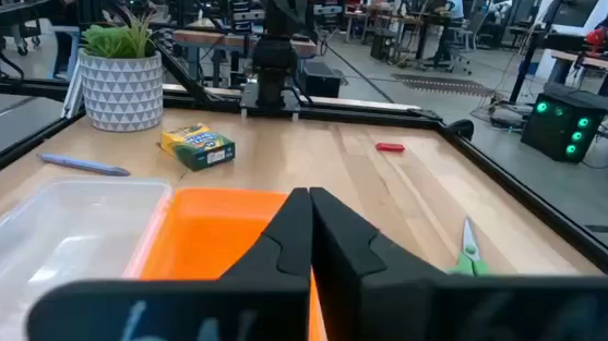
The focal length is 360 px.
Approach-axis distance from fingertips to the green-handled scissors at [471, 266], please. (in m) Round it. 0.20 meters.
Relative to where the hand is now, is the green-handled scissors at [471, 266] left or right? Right.
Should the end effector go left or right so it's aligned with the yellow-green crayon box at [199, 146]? Left.
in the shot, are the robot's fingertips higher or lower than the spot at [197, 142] Lower.
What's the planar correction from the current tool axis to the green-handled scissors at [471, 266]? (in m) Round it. Right by 0.19 meters, then down by 0.19 meters.
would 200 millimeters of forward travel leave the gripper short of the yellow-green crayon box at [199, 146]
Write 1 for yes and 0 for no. 1
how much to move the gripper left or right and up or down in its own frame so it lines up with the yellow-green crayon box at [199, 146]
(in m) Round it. Left by 0.13 meters, then down by 0.12 meters.
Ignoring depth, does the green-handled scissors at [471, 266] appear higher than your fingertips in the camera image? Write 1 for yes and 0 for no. 0.
